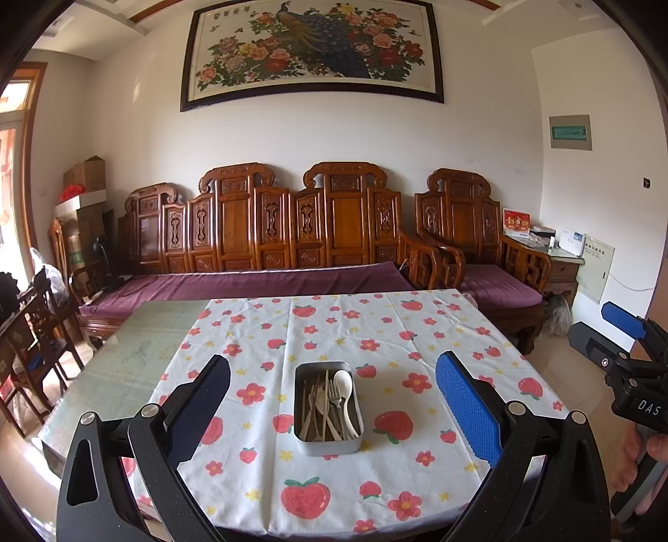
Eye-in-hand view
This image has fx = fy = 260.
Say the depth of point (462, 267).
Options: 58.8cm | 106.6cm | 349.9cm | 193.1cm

106.6cm

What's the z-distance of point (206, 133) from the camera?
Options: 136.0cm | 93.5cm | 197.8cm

136.0cm

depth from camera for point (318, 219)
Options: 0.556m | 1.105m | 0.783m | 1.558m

1.558m

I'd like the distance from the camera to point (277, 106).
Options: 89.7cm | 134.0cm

134.0cm

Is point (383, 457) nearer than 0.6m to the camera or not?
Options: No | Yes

Yes

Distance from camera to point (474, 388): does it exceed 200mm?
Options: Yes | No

No

